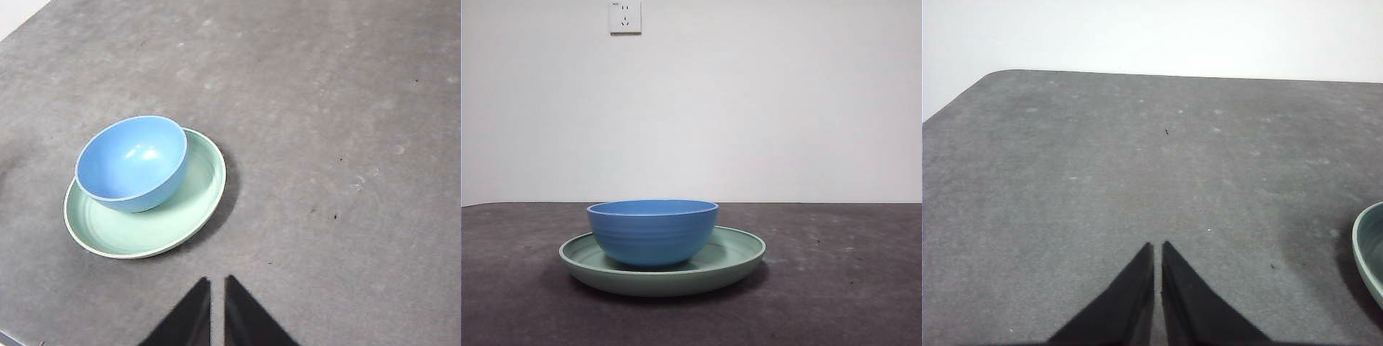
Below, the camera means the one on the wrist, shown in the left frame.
Input: how far is it the green plate at pixel (181,213) to the blue bowl at pixel (132,162)
Roughly is fine.
Output: 106 millimeters
Input: how far is it the spot at (288,242) to the desk at pixel (357,154)
Roughly is fine.
Output: 142 millimeters
Input: how far is it the spot at (44,80) to the spot at (73,297)
Roughly is fine.
Output: 446 millimeters
Input: how far is it the spot at (419,65) to the spot at (256,31)
Roughly is fine.
Output: 261 millimeters
